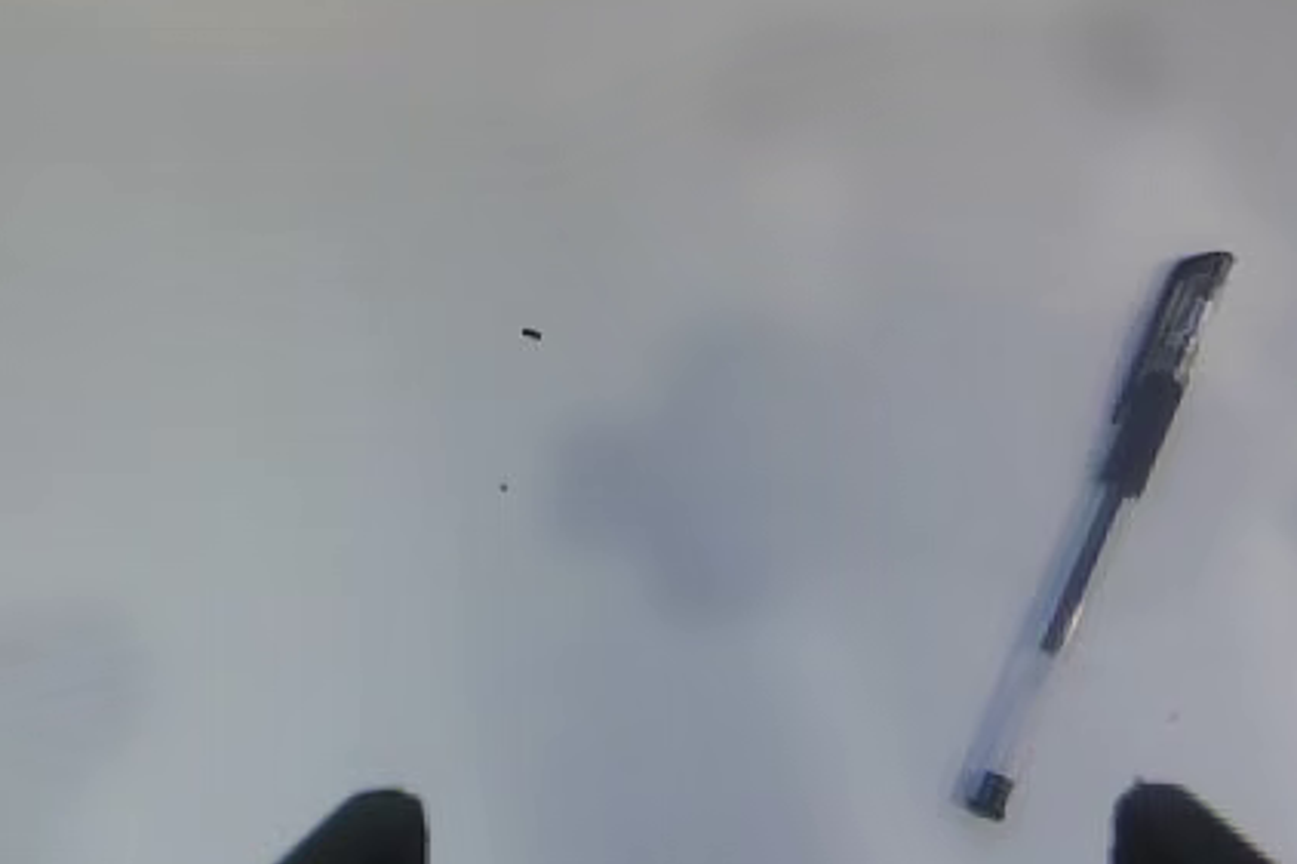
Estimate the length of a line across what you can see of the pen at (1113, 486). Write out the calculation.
Physical span ~ 14.8 cm
Endpoints: (983, 816), (1206, 253)
Apparent span = sqrt((1206 - 983)**2 + (816 - 253)**2) = 606 px
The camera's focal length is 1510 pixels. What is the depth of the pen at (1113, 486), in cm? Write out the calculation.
Distance = focal length * physical span / apparent span = 1510 * 14.8 / 606 = 36.9 cm
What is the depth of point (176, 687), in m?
0.306
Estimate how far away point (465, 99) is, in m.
0.350
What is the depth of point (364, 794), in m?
0.306
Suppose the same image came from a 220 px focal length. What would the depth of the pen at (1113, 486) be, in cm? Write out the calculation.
Distance = focal length * physical span / apparent span = 220 * 14.8 / 606 = 5.4 cm
